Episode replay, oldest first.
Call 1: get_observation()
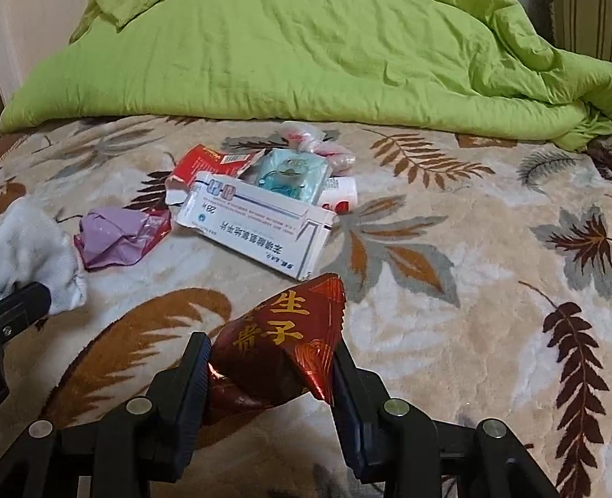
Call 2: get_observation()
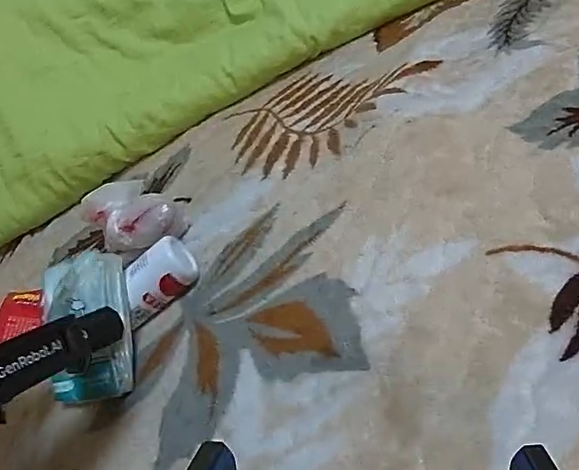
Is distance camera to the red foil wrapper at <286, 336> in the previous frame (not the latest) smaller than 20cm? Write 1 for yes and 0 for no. 1
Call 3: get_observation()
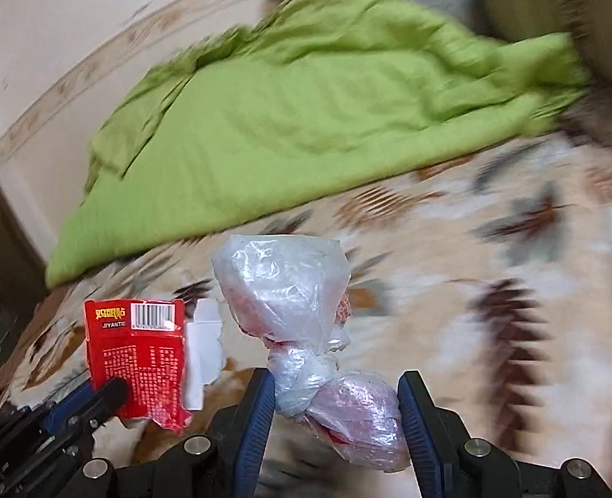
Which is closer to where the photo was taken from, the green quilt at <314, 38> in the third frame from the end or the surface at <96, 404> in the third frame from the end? surface at <96, 404> in the third frame from the end
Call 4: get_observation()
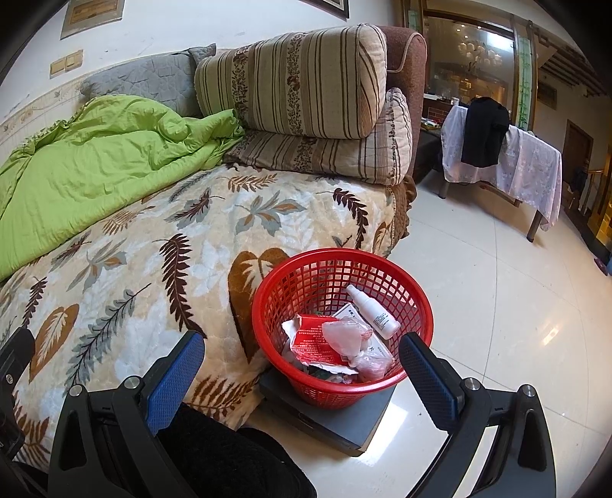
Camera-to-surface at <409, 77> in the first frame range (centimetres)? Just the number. 47.7
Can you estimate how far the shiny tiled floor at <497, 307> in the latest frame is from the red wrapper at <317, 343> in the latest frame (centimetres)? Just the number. 97.4
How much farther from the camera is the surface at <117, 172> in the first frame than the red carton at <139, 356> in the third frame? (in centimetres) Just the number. 10.6
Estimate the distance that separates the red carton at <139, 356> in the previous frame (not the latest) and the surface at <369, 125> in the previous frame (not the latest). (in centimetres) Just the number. 57.6
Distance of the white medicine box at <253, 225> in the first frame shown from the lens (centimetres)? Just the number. 24.6
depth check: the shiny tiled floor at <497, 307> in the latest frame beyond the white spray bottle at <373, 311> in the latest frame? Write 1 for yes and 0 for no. 1
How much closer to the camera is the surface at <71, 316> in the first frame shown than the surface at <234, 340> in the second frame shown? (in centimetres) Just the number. 6.3
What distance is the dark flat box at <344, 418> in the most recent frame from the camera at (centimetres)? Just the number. 31.5
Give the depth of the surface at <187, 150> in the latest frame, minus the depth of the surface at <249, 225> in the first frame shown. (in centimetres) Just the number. 40.5
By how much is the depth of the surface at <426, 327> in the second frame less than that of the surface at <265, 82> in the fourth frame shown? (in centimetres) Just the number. 36.3
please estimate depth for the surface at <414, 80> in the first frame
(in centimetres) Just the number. 47.3
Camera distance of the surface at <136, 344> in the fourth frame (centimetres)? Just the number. 21.7
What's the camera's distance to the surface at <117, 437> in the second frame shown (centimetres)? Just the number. 24.6
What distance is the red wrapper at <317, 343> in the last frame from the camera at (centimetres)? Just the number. 28.3
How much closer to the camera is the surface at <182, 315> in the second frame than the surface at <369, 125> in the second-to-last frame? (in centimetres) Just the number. 34.8
